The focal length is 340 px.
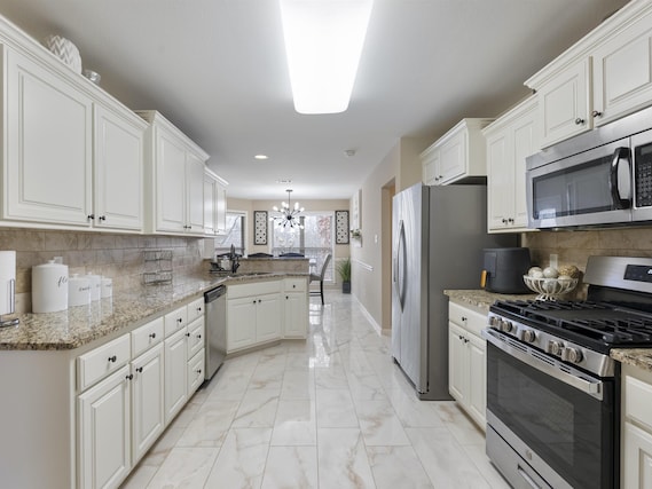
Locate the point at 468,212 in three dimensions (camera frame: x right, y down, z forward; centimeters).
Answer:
(113, -26, 279)

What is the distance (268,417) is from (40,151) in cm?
212

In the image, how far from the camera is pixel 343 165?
523 cm

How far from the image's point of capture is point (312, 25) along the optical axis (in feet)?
5.22

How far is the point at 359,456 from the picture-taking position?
2.03 m

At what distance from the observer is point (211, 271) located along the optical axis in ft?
14.0

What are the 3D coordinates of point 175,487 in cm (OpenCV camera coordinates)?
(-78, 126, 174)

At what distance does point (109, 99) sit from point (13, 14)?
1.73 ft

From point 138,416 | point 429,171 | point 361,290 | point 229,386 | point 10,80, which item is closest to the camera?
point 10,80

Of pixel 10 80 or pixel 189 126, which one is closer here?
pixel 10 80

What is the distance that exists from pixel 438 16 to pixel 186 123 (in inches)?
95.8

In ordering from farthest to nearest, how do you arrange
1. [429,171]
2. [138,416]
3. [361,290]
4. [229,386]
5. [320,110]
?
1. [361,290]
2. [429,171]
3. [229,386]
4. [320,110]
5. [138,416]

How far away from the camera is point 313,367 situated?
11.5 ft

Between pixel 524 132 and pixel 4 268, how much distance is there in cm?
295

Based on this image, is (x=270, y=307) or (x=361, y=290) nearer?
(x=270, y=307)

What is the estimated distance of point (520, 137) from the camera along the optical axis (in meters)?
2.32

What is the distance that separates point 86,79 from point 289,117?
1.72 m

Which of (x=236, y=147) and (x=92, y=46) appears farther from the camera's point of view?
(x=236, y=147)

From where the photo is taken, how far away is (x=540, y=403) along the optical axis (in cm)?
159

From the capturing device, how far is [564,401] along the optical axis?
4.74 feet

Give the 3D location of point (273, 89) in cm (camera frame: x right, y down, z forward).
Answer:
(-41, -118, 260)

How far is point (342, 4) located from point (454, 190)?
1734 millimetres

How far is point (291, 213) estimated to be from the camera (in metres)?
8.36
